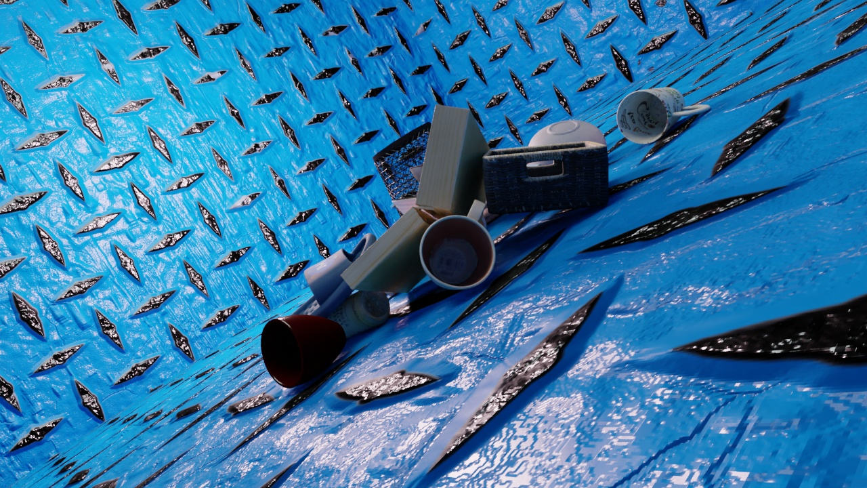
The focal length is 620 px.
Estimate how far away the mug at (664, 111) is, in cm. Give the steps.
Opposite edges: (616, 120), (710, 106)
True span across the line of sight ≈ 14.5 cm
Span in the image = √((710 − 616)² + (120 − 106)²) = 95 px
Distance = focal length × true span / span in the image = 620 × 14.5 / 95 = 94.6 cm
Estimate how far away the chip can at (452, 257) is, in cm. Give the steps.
Opposite edges: (418, 252), (495, 252)
True span across the line of sight ≈ 13.3 cm
Span in the image = 495 − 418 = 77 px
Distance = focal length × true span / span in the image = 620 × 13.3 / 77 = 107.1 cm
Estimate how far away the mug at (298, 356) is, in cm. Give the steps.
Opposite edges: (261, 341), (346, 341)
True span across the line of sight ≈ 10.9 cm
Span in the image = 346 − 261 = 85 px
Distance = focal length × true span / span in the image = 620 × 10.9 / 85 = 79.5 cm
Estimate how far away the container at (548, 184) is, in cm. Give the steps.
Opposite edges: (483, 183), (608, 173)
True span across the line of sight ≈ 16.1 cm
Span in the image = √((608 − 483)² + (183 − 173)²) = 125 px
Distance = focal length × true span / span in the image = 620 × 16.1 / 125 = 79.9 cm
